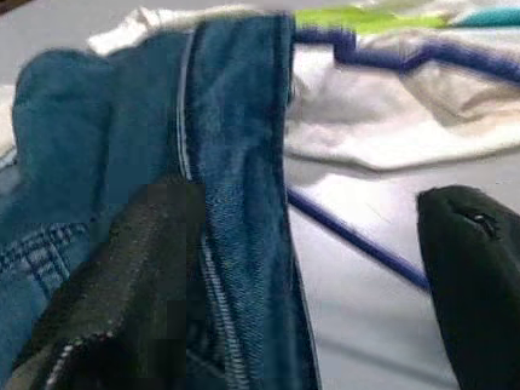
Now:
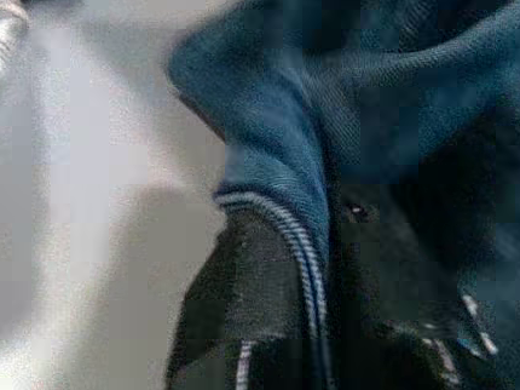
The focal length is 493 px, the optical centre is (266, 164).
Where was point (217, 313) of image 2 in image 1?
on the gripper
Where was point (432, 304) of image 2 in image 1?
on the gripper
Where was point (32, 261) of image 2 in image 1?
out of view
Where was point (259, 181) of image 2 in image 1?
moved
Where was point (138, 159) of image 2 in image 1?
out of view
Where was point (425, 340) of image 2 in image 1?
on the gripper
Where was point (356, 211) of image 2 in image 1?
on the gripper
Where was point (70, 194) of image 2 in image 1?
out of view
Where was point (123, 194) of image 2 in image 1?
out of view
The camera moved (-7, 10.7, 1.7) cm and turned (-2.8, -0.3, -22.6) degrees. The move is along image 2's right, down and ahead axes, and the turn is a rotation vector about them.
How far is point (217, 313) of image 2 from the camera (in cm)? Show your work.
Same point in image 1: it moves with the camera, so can't triangulate
Depth by eye ≈ 6.1 cm
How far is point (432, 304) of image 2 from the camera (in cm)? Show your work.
Same point in image 1: it moves with the camera, so can't triangulate
Depth by eye ≈ 6.1 cm
